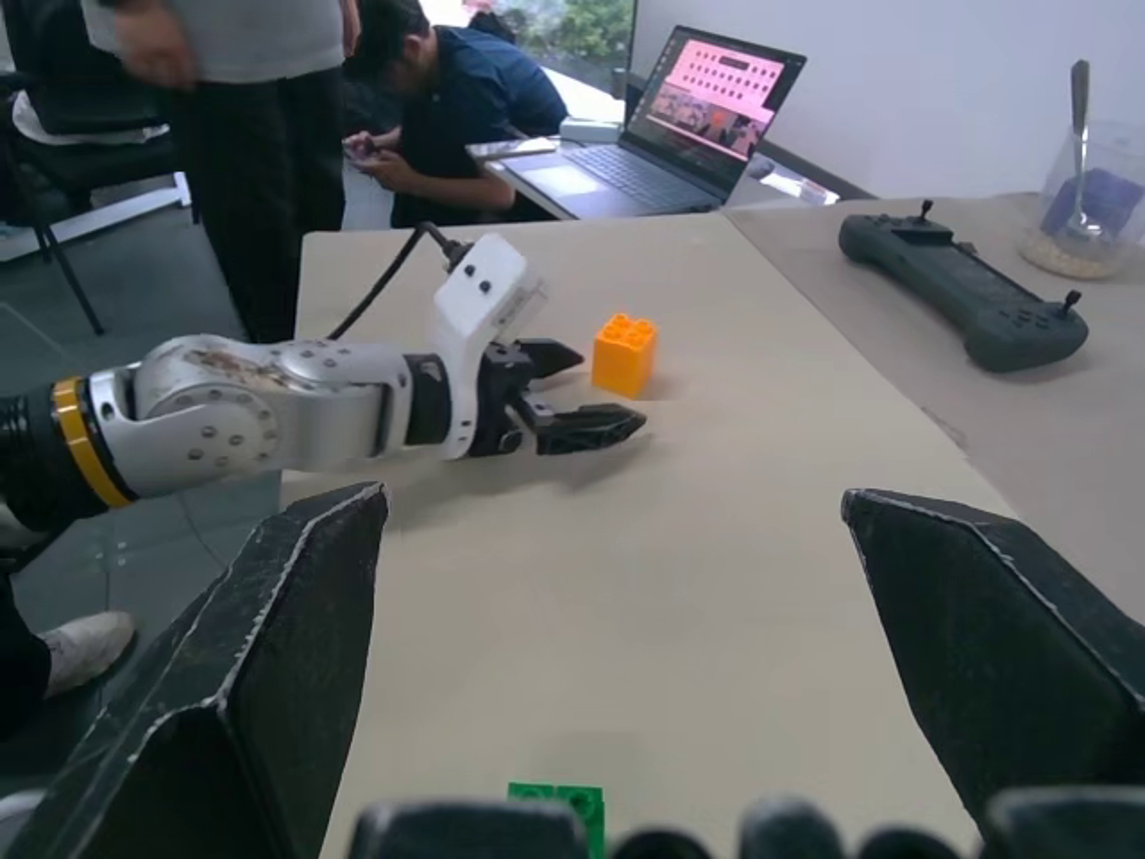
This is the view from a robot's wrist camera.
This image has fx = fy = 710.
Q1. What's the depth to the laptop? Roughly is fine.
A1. 45 inches

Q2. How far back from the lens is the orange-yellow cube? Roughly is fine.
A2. 17 inches

